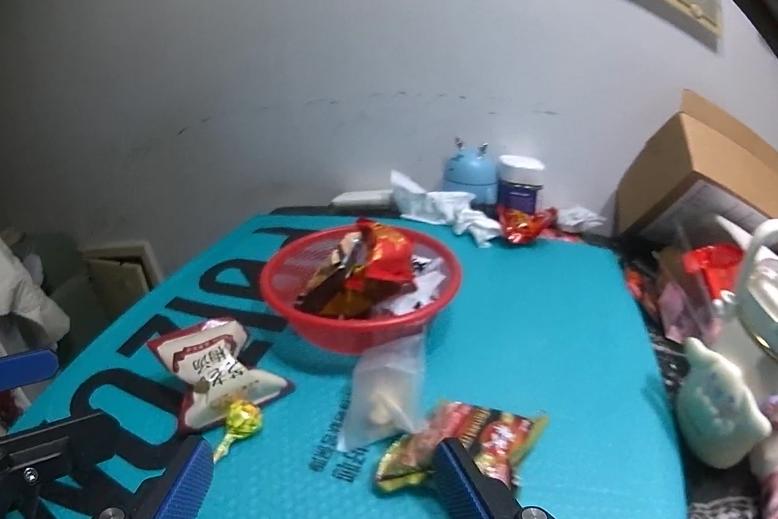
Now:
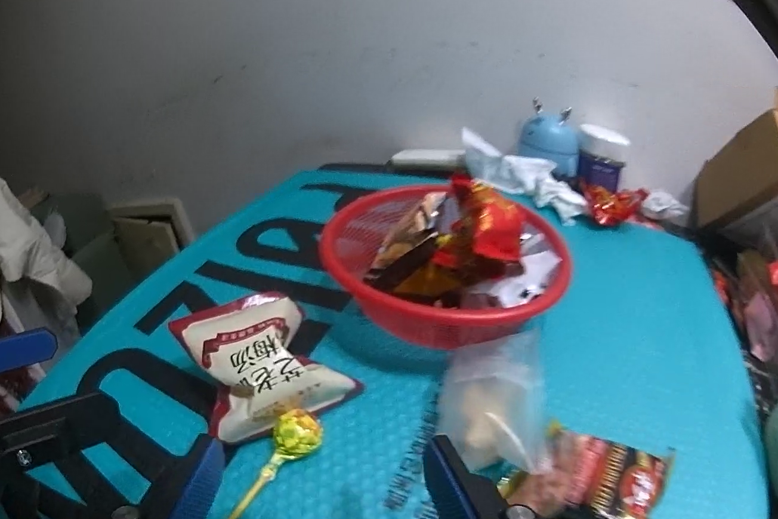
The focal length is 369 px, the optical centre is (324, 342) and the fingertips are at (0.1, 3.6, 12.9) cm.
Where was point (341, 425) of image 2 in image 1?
[278, 414]
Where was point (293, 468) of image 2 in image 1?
[242, 445]
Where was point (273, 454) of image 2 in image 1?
[226, 434]
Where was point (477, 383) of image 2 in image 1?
[373, 373]
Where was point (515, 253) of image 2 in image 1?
[407, 275]
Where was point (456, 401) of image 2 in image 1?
[362, 389]
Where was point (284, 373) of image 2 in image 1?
[231, 372]
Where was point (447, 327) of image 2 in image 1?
[354, 336]
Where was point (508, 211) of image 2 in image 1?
[398, 243]
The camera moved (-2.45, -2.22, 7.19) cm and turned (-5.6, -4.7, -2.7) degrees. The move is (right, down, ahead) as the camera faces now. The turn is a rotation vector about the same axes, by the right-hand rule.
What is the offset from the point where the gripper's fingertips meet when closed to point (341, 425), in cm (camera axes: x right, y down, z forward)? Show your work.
In image 1: (278, 414)
Lens distortion: small
Without the rotation = (278, 414) rotated by (5.6, 4.7, 2.7) degrees = (307, 375)
Disparity in y = 375 - 425 = -50 px
Pixels from centre = 375 - 342 = 33 px
Depth = (focal length * move down - pixels from centre * move ahead) / disparity = (369 * (-2.22) - 33 * 7.19) / (-50) = (-819.18 - 237.27) / (-50) = -1056.45 / (-50) = 21.1 cm
Right of the camera = (x - centre x) * depth / focal length = (341 - 324) * 21.1 / 369 = 1.0 cm
Down from the camera = (y - centre y) * depth / focal length = (425 - 342) * 21.1 / 369 = 4.7 cm
From the fingertips = (right, down, depth) - fingertips = (1.0, 4.7, 21.1) - (0.1, 3.6, 12.9) = (0.9, 1.1, 8.2) cm
Between the fingers? no
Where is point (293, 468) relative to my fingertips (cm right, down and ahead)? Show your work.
In image 1: (242, 445)
Lens distortion: small
Without the rotation = (242, 445) rotated by (5.6, 4.7, 2.7) degrees = (271, 403)
Disparity in y = 403 - 468 = -65 px
Pixels from centre = 403 - 342 = 61 px
Depth = (focal length * move down - pixels from centre * move ahead) / disparity = (369 * (-2.22) - 61 * 7.19) / (-65) = (-819.18 - 438.59) / (-65) = -1257.77 / (-65) = 19.4 cm
Right of the camera ≈ -1.7 cm
Down from the camera ≈ 6.9 cm
From the fingertips = (right, down, depth) - fingertips = (-1.7, 6.9, 19.4) - (0.1, 3.6, 12.9) = (-1.8, 3.3, 6.5) cm
Between the fingers? no
